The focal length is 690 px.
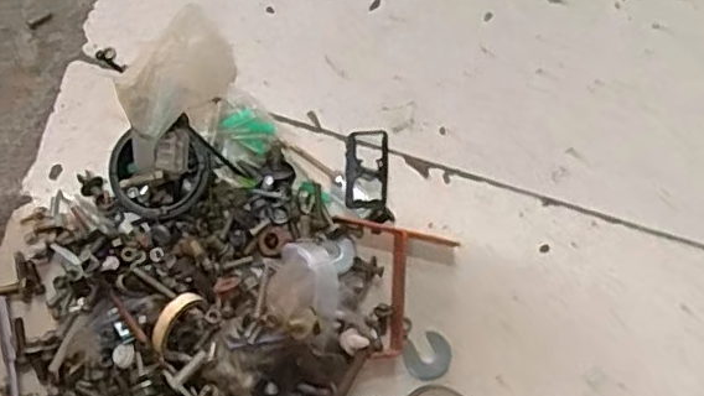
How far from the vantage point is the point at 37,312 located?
50.4cm

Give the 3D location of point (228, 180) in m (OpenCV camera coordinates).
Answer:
(-0.093, -0.013, 0.512)

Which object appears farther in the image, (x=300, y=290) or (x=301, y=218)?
(x=301, y=218)

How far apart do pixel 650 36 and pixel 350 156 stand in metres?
0.269

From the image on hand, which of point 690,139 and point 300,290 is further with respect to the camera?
point 690,139

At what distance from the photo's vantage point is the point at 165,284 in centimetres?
49.7

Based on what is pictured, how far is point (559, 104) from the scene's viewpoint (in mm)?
578

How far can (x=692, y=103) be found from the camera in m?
0.591

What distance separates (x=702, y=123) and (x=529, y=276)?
0.620 ft

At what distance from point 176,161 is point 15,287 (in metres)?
0.155

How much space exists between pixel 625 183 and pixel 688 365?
5.44 inches

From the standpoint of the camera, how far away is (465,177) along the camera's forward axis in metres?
0.561

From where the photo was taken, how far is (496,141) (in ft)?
1.860

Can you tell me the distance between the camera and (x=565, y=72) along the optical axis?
583mm

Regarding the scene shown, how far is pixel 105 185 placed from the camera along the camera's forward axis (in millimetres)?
512

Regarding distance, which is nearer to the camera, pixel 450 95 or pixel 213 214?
pixel 213 214

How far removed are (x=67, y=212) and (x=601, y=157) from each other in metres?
0.417

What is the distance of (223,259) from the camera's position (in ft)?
1.668

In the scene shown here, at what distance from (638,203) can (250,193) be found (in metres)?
0.299

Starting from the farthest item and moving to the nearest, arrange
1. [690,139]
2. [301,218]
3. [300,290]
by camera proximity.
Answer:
[690,139] > [301,218] > [300,290]

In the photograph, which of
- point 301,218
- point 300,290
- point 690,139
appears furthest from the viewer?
point 690,139

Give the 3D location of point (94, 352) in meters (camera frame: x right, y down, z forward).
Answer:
(-0.186, 0.112, 0.492)

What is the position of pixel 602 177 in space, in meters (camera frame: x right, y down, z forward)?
(0.191, -0.018, 0.569)
